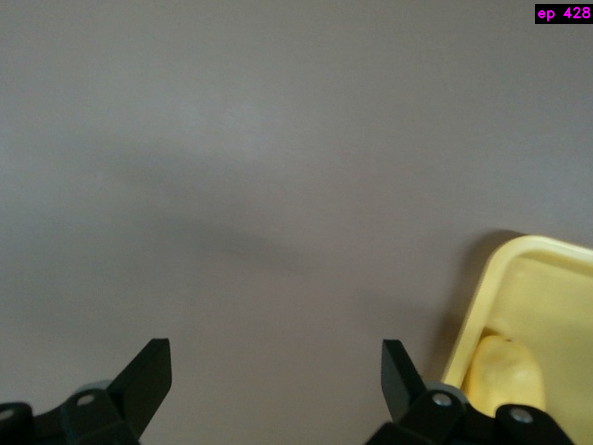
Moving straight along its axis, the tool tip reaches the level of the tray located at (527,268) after 15.6 cm.
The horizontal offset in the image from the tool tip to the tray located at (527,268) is 21.4 cm to the right.
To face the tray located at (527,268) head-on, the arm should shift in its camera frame up.
